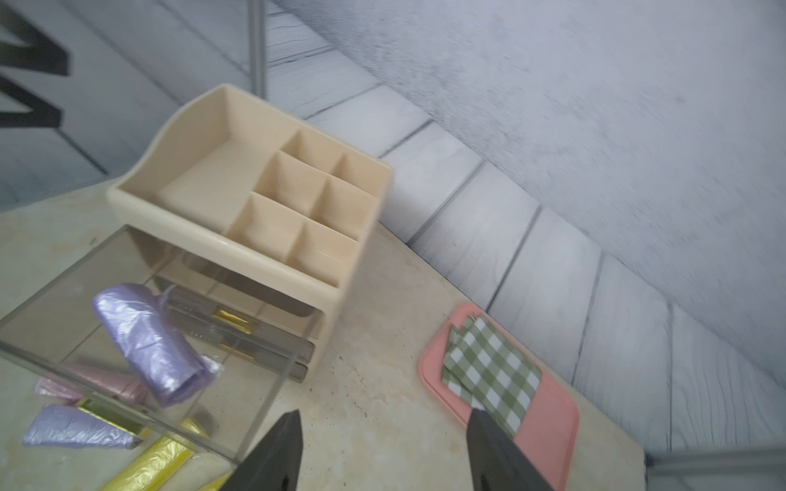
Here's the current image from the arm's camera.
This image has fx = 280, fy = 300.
Prompt: Would the centre of the photo get closer to the purple roll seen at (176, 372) if the purple roll were nudged slightly leftward?
Response: no

Prompt: If we cropped this photo down to only its right half, would the purple roll still be in it?
Response: no

